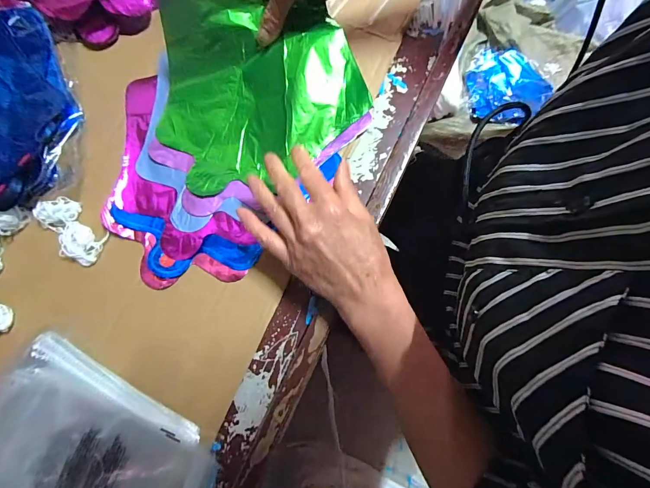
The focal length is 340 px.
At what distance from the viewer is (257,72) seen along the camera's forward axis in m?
0.387

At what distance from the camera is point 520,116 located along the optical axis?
887 mm

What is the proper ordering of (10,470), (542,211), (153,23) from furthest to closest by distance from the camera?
1. (153,23)
2. (10,470)
3. (542,211)

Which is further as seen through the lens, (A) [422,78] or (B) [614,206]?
(A) [422,78]

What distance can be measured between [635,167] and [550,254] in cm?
5.7

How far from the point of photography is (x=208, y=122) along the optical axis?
38.7 centimetres

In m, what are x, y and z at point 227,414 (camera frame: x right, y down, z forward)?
(-0.095, 0.165, 0.328)

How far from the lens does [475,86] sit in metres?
0.931

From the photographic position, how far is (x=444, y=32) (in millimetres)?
414

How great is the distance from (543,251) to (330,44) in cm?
30.5

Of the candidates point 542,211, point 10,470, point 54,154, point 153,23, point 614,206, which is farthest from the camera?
point 153,23

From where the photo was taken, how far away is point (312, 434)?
88.2cm

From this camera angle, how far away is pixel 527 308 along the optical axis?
0.186 metres

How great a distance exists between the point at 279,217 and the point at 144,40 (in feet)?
1.026

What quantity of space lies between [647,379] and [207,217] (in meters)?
0.349

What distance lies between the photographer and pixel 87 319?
0.360 meters

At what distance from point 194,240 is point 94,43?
0.924ft

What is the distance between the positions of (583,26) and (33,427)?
5.044 ft

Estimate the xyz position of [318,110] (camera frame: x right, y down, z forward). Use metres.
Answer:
(-0.007, -0.145, 0.370)

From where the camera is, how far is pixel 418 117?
37.4cm

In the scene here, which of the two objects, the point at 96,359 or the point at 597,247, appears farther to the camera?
the point at 96,359

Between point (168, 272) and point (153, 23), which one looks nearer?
point (168, 272)

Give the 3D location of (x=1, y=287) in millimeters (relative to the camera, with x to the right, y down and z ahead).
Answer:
(-332, 45, 349)
